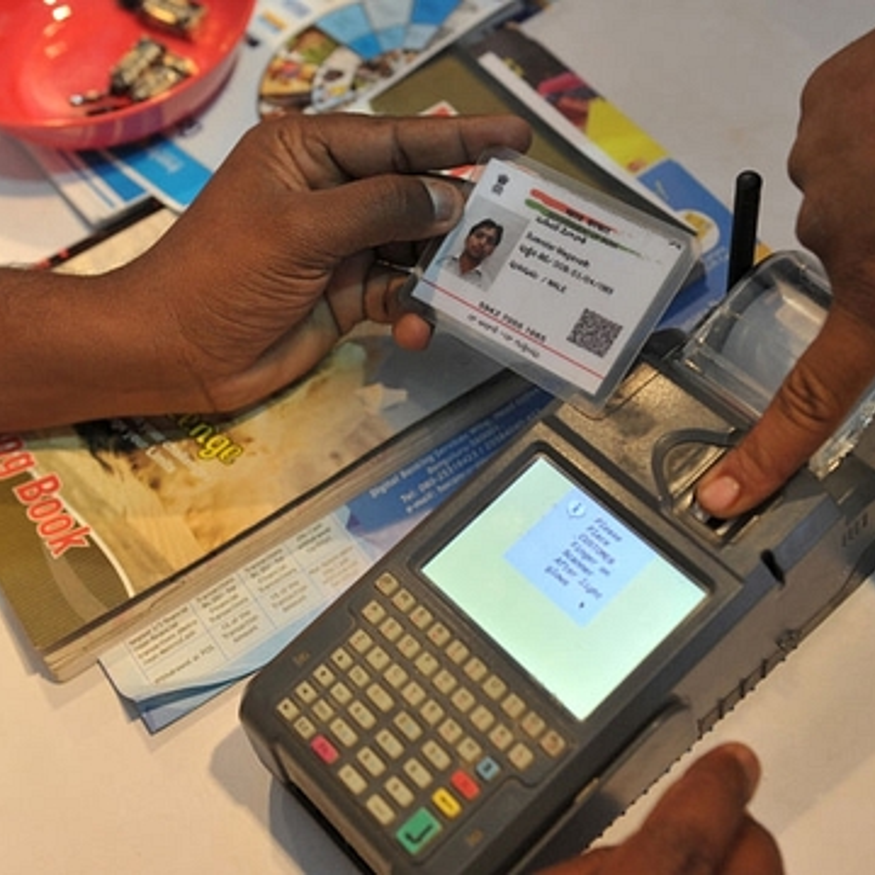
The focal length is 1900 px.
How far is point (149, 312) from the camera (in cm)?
91.9
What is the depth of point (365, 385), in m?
0.948
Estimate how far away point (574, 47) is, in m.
1.068
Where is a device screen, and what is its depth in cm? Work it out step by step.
Location: (562, 586)
Edges: (472, 521), (652, 650)
Span in the image = sqrt((652 - 472)**2 + (650 - 521)**2) = 221 px
Real span ~ 9.3 cm
Depth = focal length * real span / span in the image = 1900 * 9.3 / 221 = 80.0 cm
